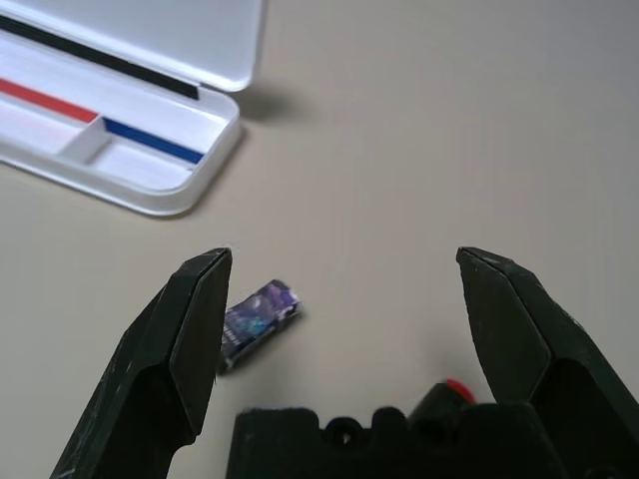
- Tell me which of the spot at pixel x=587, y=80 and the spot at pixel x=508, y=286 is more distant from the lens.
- the spot at pixel x=587, y=80
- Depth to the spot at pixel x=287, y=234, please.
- ~7.6 in
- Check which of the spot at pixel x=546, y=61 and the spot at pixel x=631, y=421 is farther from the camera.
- the spot at pixel x=546, y=61
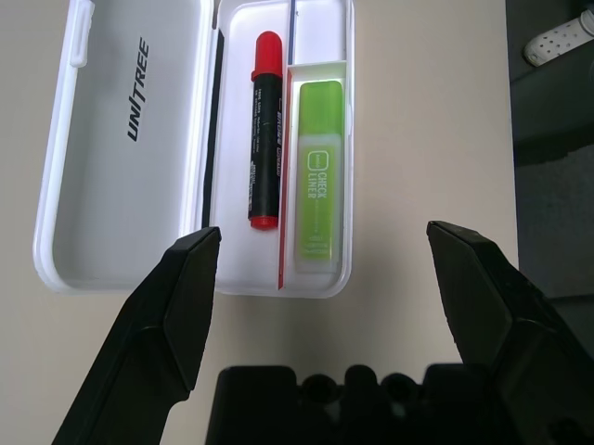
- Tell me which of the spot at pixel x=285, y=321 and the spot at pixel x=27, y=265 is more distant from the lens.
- the spot at pixel x=27, y=265
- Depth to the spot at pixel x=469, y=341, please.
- ~3.8 in
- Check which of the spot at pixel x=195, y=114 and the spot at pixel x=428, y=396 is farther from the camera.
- the spot at pixel x=195, y=114
